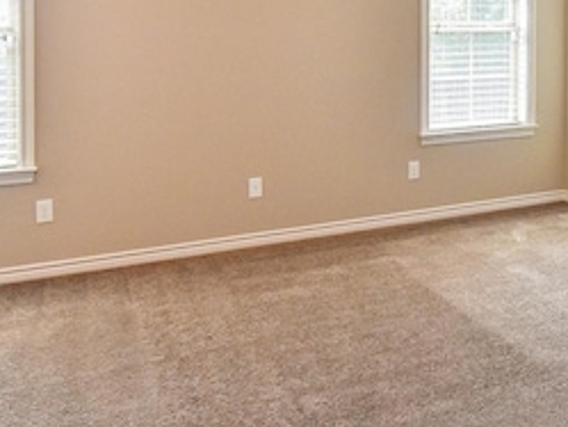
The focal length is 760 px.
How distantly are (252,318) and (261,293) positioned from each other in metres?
0.33

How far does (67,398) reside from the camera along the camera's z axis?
3209 mm

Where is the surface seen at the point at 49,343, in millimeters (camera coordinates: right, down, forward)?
(-976, 544, 3752)

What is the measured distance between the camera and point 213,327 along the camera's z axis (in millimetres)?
3763

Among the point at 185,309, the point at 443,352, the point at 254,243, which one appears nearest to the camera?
the point at 443,352

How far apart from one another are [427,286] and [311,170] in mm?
1270

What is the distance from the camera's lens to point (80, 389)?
3274mm

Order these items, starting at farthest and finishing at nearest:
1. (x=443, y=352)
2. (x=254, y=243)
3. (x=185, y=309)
(x=254, y=243)
(x=185, y=309)
(x=443, y=352)

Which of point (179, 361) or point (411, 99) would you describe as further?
point (411, 99)

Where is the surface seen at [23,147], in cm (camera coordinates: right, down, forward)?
(-133, -37, 447)

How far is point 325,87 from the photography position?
487 centimetres

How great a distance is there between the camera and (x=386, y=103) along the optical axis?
16.4 ft

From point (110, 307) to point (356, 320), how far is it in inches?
49.2

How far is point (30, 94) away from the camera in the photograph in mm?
4420

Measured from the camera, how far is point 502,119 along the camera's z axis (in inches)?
210

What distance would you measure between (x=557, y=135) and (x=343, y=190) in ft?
5.76

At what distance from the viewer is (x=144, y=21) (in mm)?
4506

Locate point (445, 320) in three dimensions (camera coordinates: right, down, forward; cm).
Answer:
(76, 50, 358)

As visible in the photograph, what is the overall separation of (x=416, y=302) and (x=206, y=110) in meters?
1.76

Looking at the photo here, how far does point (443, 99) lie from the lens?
5148 mm

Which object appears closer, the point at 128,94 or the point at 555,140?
the point at 128,94

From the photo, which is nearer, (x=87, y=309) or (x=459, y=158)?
(x=87, y=309)

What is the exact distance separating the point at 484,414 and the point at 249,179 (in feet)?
8.17
